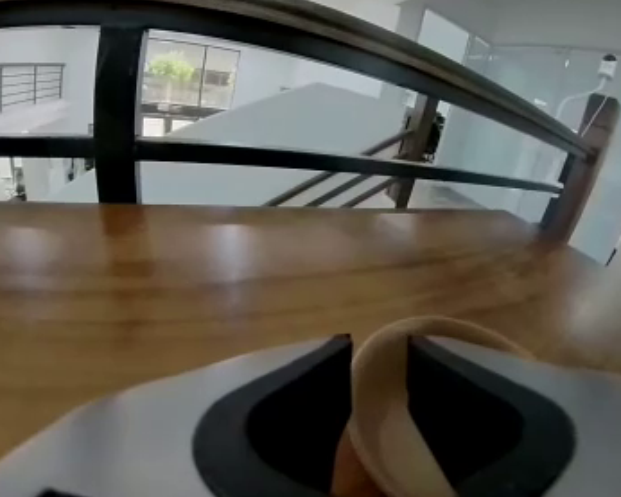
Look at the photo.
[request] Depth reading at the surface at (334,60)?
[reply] 1.1 ft.
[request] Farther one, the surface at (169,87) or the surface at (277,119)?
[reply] The surface at (169,87).
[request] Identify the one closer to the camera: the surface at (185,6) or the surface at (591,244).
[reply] The surface at (185,6).
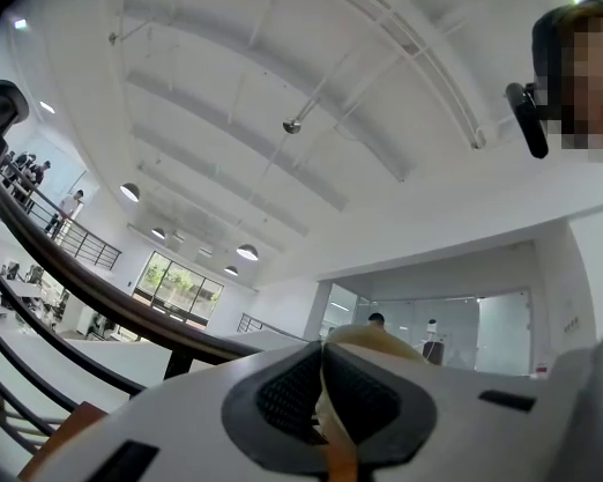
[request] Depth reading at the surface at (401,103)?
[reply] 5.8 ft.
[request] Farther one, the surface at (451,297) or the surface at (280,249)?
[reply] The surface at (280,249).
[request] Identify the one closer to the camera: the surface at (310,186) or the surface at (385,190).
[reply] The surface at (385,190).
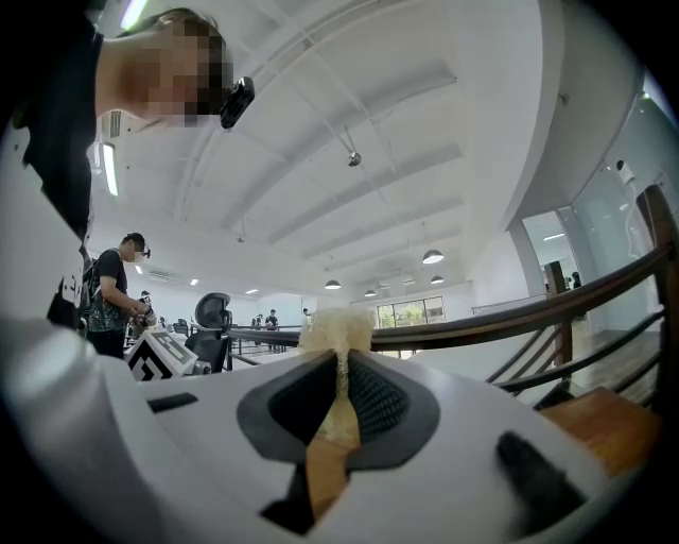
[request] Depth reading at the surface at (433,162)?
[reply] 8.5 ft.
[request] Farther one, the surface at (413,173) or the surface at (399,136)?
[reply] The surface at (413,173).
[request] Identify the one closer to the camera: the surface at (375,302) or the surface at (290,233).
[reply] The surface at (290,233).
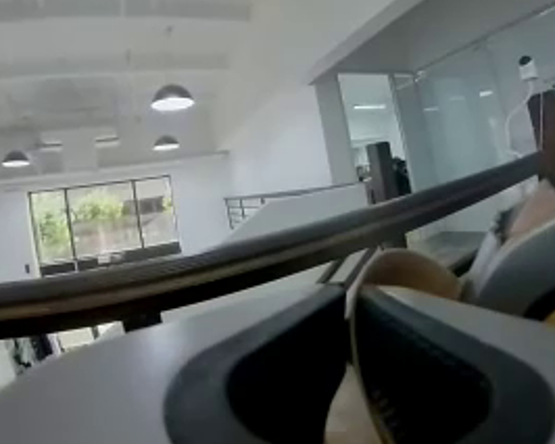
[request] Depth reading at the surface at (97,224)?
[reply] 23.4 ft.
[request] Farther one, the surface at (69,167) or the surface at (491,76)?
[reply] The surface at (69,167).
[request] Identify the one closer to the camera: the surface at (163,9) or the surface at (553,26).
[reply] The surface at (553,26).
